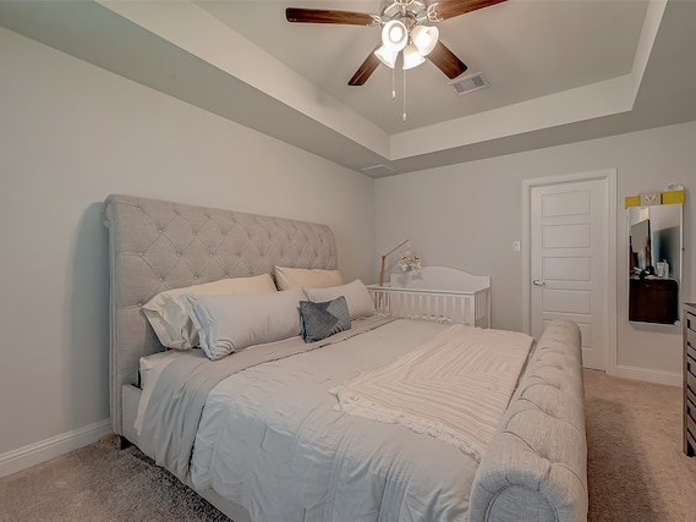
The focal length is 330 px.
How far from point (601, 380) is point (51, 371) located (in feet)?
13.3

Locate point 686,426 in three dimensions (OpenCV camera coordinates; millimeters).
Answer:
(1940, 943, 1756)

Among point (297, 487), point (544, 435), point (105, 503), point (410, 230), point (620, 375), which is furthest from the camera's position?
point (410, 230)

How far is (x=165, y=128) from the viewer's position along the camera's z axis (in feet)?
7.62

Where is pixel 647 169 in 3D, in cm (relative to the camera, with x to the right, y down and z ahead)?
(268, -82, 276)

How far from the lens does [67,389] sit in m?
1.94

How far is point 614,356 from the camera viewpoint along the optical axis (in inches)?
115

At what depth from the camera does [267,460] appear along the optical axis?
44.1 inches

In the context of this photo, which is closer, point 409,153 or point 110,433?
point 110,433

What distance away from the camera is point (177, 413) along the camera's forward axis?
1490mm

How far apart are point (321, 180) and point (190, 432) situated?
2713mm

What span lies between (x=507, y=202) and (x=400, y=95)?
165cm

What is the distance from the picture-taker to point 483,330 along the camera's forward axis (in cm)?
225

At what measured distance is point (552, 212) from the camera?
3.25 m

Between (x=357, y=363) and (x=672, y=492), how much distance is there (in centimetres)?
162

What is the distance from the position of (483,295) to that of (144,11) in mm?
3405

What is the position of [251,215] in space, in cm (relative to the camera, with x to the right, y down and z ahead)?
(-77, -37, 268)

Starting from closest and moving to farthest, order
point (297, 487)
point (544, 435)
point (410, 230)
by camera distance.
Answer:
1. point (544, 435)
2. point (297, 487)
3. point (410, 230)

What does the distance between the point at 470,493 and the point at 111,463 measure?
1.95 meters

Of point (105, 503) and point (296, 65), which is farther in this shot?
point (296, 65)

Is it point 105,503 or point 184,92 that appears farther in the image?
point 184,92

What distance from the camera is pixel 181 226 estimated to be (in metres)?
2.17

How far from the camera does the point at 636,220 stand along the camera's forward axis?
2786mm
